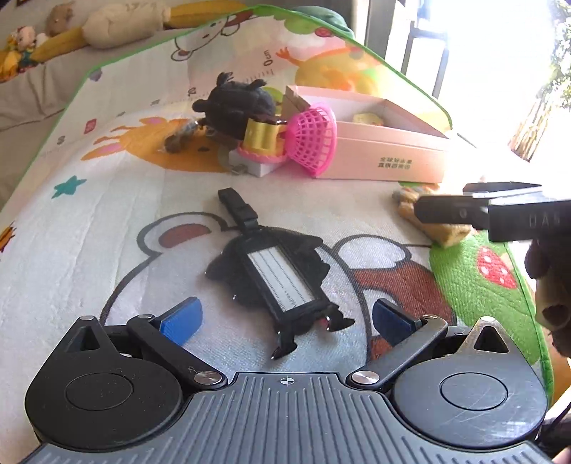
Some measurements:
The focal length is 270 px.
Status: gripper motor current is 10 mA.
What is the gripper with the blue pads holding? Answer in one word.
Nothing
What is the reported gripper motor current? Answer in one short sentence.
The gripper motor current is 10 mA.
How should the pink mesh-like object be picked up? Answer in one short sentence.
Grip it gently by its rim so the mesh part isn't crushed.
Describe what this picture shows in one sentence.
A gripper with blue pads faces a table with a colourful cartoon-patterned surface, on which there are a black item with a pale rectangular panel, a pink mesh-like object, an open box and other items.
How much distance separates the camera from the spot near column 278, row 275 (cm)? Round it. Leave out the unit.
17
